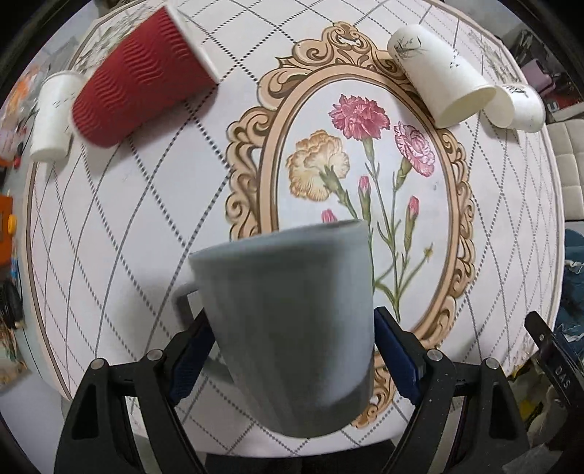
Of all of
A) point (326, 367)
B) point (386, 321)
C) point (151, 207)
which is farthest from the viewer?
point (151, 207)

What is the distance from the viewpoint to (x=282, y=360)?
67 millimetres

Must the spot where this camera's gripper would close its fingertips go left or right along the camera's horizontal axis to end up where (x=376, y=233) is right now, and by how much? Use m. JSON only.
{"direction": "right", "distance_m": 0.059}

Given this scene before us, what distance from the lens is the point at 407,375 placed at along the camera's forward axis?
0.07 meters

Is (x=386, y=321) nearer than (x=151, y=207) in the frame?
Yes

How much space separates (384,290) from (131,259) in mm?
197

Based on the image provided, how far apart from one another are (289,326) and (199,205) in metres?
0.12

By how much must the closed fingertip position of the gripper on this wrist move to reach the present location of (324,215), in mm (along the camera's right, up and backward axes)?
(21, 56, -19)

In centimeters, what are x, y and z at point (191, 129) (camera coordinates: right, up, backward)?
(-7.8, 8.9, -14.1)

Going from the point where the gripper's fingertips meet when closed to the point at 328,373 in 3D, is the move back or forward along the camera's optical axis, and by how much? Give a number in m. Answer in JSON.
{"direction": "back", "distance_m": 0.061}

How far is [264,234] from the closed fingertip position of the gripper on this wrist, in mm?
51

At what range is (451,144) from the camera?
15.4 cm

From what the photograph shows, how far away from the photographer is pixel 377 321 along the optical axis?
9.6 cm

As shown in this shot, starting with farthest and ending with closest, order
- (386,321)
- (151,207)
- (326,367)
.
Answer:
(151,207) > (386,321) > (326,367)

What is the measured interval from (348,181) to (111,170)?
198mm

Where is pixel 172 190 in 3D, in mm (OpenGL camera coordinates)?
(-88, 41, -143)

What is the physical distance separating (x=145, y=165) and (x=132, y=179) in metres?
0.02

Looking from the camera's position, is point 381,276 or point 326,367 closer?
point 326,367

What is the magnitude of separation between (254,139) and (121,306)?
0.17 metres

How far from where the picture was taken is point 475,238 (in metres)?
0.16

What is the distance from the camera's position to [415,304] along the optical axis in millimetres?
157

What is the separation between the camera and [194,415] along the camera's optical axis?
0.15 m

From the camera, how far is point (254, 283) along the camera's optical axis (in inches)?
2.53

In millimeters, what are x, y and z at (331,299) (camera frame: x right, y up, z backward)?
(12, -16, -68)

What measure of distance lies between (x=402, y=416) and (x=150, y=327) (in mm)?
255

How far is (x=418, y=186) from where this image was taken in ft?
0.50
